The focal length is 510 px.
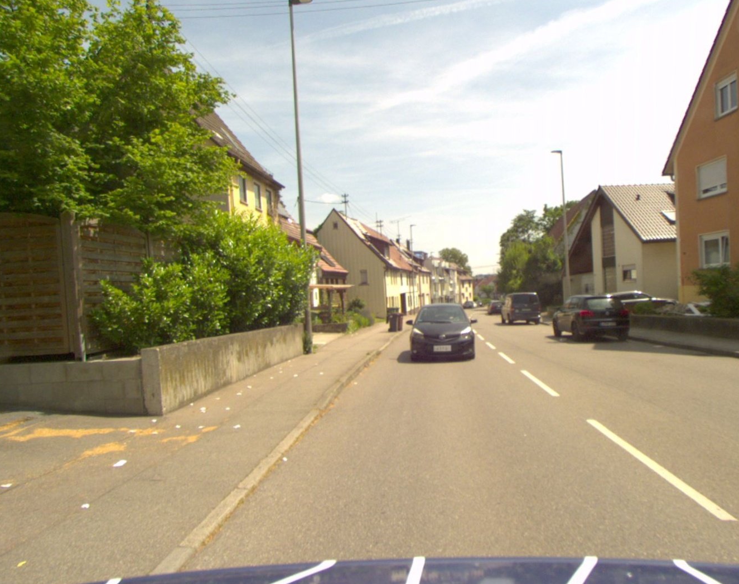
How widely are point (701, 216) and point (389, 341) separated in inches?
533

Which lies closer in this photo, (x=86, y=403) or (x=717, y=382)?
(x=86, y=403)

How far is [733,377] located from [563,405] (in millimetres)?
4293

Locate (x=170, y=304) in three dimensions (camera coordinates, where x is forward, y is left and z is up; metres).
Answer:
(8.03, 2.93, -0.20)

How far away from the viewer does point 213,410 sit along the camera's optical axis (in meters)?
7.91

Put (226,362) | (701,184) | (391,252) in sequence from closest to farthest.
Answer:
(226,362), (701,184), (391,252)

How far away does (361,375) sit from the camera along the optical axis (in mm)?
11576

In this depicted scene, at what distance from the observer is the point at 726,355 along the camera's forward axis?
37.4ft

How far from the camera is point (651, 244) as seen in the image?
26.9 meters

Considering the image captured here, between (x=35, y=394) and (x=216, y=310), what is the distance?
2989 mm

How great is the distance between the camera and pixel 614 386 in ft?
28.9

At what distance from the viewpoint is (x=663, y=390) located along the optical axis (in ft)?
26.8

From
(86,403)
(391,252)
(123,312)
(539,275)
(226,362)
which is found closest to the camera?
(86,403)

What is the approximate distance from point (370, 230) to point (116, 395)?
45.6m

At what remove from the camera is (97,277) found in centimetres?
771

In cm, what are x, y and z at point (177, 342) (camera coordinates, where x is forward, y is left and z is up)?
(867, 307, -83)

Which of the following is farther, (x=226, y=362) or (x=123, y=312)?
(x=226, y=362)

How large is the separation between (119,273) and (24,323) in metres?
1.44

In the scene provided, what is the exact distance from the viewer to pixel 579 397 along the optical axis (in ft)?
26.2

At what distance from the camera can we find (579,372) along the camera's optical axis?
10626 mm

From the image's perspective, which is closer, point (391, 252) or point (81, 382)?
point (81, 382)

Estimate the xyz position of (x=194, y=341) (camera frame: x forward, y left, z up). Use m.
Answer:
(9.42, 3.05, -0.88)

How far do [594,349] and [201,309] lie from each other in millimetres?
11539
